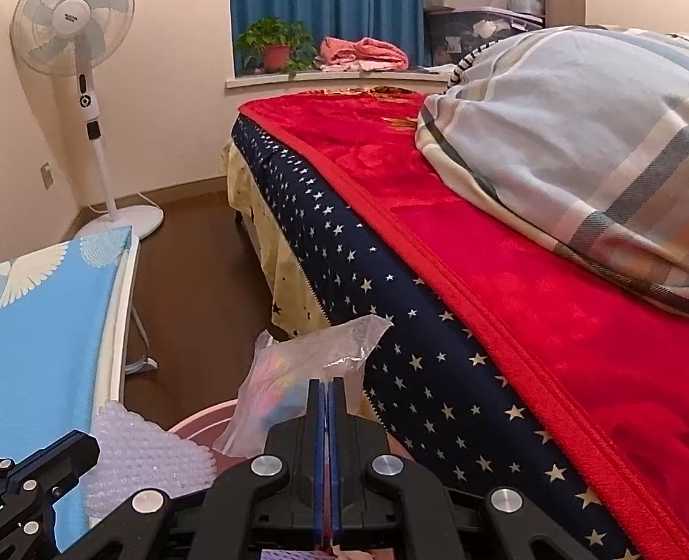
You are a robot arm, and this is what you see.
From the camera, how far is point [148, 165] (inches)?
About 56.2 in from the camera.

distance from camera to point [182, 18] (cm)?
Point [182, 18] sits about 116.3 cm away.

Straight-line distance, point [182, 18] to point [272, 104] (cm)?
I'd say 77.4 cm.

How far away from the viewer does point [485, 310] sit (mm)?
224 mm.

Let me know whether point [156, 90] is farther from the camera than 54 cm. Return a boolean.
True

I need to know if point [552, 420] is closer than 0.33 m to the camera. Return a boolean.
True

